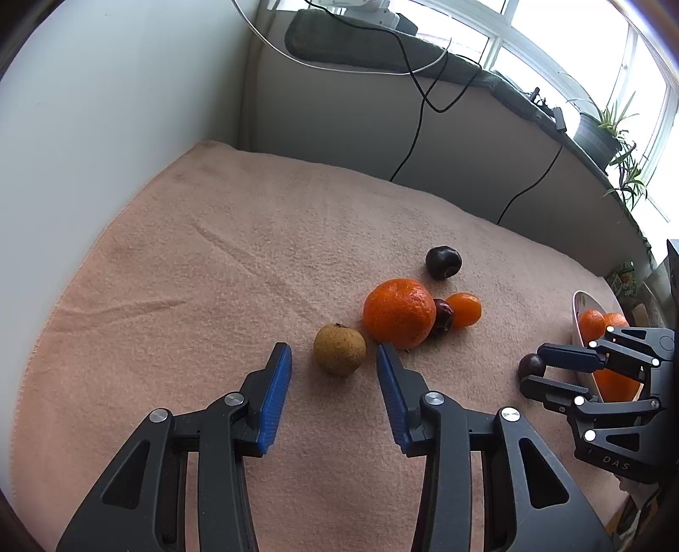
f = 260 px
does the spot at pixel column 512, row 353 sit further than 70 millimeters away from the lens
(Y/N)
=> Y
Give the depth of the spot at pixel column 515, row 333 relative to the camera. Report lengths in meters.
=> 0.180
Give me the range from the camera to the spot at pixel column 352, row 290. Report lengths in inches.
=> 6.6
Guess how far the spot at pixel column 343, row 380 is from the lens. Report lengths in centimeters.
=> 12.7
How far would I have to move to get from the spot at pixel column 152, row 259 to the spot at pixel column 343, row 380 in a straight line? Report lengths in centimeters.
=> 13.9
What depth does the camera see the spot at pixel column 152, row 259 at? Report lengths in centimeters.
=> 13.9
